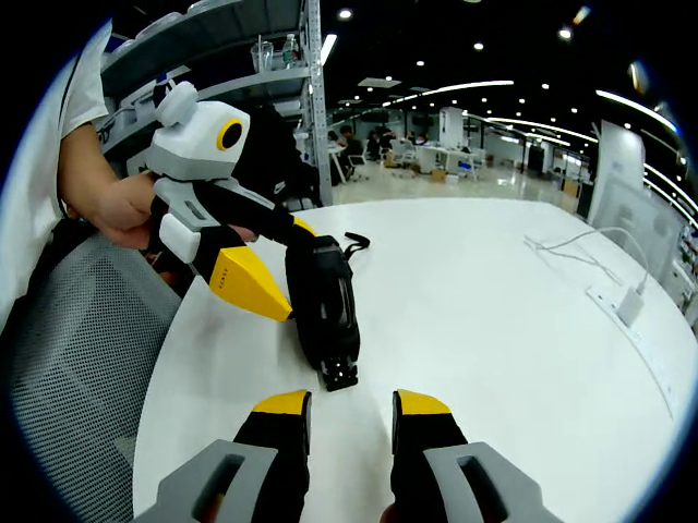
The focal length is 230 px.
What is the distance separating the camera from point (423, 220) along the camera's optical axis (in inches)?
16.06

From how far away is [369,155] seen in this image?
4.866 metres

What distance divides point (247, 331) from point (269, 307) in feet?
0.444

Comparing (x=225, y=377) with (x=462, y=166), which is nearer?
(x=225, y=377)

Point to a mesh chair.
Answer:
(77, 326)

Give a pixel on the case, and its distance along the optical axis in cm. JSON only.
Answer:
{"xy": [327, 300], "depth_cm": 16.0}

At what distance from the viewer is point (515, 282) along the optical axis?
23.9cm

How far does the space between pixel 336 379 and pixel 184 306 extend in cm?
23.9

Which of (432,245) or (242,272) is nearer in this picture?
(242,272)

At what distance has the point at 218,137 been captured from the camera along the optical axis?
0.374 ft

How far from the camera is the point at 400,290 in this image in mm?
248

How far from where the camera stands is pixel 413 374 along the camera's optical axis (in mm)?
162

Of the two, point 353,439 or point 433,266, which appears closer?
point 353,439

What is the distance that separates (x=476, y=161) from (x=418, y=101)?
223.9cm

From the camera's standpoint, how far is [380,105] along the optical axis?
454.3 cm

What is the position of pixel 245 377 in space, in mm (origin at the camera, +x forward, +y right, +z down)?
(171, -91, 86)

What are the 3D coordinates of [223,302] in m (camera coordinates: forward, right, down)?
(0.262, -0.165, 0.032)

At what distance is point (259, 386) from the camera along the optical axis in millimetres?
165

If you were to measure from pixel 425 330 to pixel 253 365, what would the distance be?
157mm
